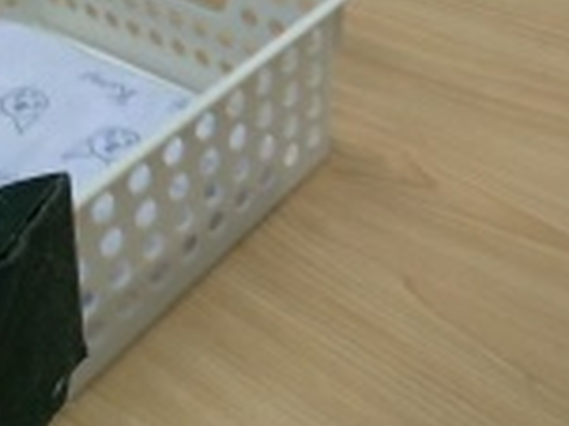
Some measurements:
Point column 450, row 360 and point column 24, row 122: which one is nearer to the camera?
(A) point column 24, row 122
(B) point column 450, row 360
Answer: (B)
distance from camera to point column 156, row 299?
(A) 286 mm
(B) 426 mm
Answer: (A)
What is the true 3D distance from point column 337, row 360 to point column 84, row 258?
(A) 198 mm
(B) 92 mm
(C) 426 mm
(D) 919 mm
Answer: (B)
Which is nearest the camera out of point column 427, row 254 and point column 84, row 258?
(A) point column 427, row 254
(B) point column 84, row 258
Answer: (B)
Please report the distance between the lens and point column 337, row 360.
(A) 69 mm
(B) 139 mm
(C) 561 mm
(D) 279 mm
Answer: (D)
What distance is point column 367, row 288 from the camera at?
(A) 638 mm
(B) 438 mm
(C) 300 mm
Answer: (C)
